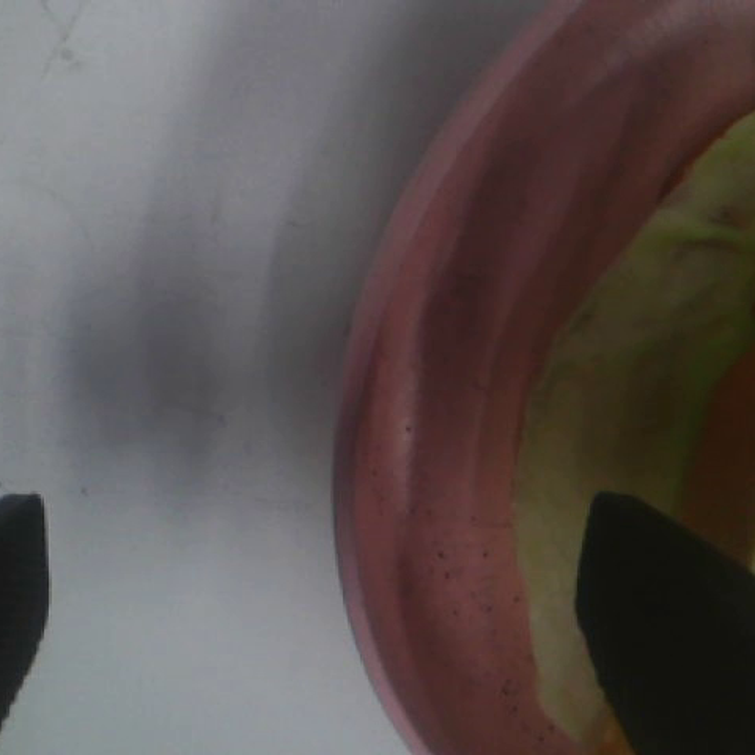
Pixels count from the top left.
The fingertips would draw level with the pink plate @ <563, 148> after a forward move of 37 mm.
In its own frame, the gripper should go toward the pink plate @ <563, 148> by 43 mm right and 56 mm up.
